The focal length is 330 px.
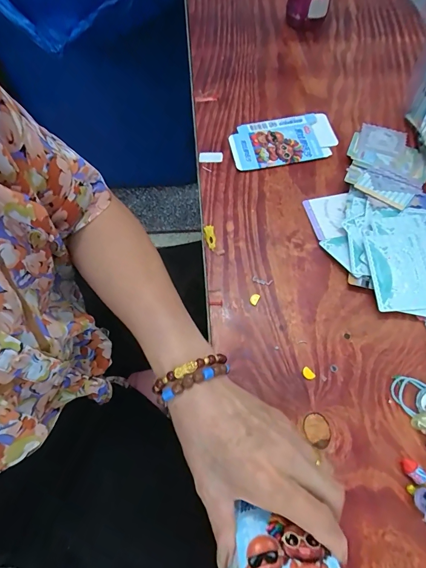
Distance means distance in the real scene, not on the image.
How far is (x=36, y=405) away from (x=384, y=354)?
0.332m

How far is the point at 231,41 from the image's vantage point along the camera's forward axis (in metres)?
0.567

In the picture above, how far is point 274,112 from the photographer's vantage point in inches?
19.11

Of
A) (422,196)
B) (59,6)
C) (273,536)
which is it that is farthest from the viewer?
(59,6)

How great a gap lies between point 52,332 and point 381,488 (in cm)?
31.3

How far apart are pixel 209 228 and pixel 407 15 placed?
20.44 inches

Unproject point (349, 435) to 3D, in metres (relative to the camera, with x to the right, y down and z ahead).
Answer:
(0.128, 0.142, 0.309)

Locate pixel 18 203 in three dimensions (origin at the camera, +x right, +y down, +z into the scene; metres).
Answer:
(-0.129, -0.053, 0.218)

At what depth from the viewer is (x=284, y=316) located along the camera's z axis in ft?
1.179

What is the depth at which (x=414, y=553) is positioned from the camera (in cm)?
27.0

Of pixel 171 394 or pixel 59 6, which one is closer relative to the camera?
pixel 171 394

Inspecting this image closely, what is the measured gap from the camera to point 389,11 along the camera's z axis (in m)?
0.562

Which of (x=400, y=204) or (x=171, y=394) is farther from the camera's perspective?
(x=400, y=204)

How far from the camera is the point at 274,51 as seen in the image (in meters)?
0.552

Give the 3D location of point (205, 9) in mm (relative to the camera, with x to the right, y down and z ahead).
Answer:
(-13, -515, 618)

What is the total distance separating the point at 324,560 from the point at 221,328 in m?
0.204

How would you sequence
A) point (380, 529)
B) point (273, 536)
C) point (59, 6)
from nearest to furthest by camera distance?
point (273, 536) → point (380, 529) → point (59, 6)

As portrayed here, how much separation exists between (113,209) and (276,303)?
197 mm

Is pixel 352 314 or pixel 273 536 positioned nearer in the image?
pixel 273 536

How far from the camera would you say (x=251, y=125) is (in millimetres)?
473

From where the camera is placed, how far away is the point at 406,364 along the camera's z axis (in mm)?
334

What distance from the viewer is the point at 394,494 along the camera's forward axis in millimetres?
287

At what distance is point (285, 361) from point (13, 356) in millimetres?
241
